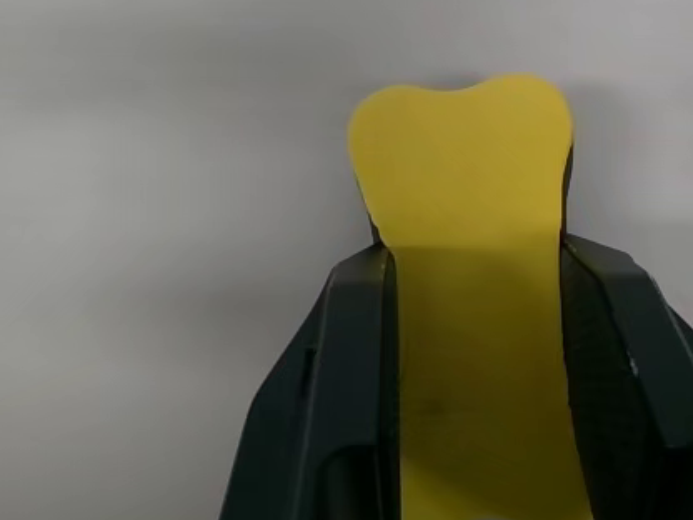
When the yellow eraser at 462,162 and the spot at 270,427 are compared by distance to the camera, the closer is the spot at 270,427.
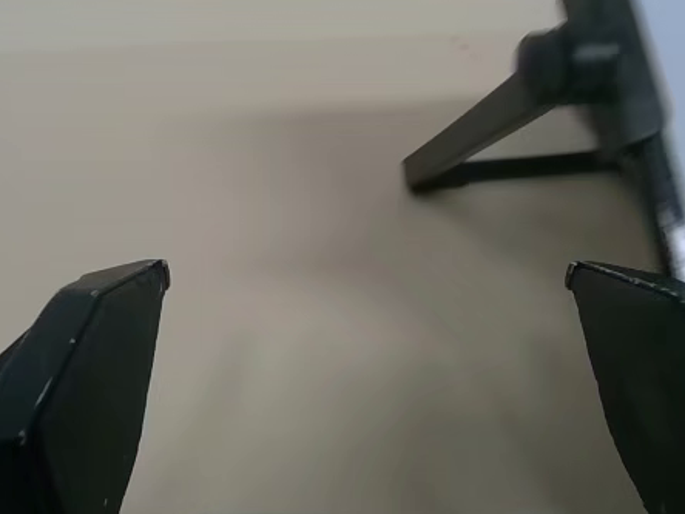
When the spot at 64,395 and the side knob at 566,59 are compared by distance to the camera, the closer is the spot at 64,395.
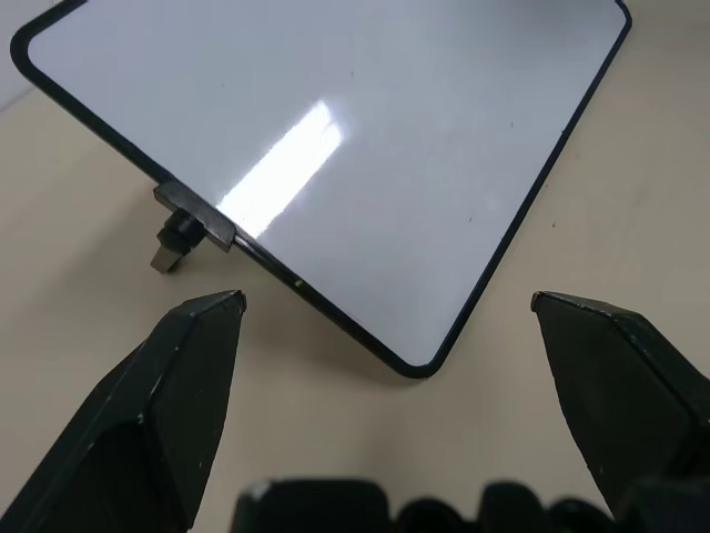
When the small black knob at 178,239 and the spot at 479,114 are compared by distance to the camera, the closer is the small black knob at 178,239.
